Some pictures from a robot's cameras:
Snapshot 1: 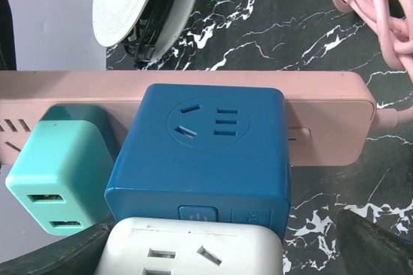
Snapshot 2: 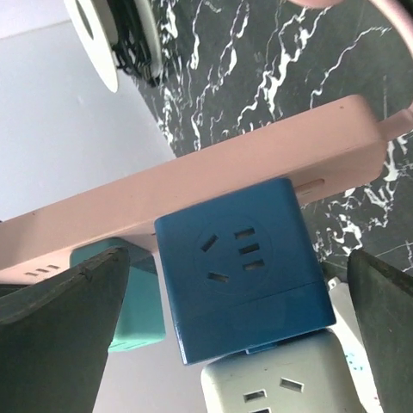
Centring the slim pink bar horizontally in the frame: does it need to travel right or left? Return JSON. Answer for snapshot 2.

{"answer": "left"}

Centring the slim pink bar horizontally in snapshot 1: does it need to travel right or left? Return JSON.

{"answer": "right"}

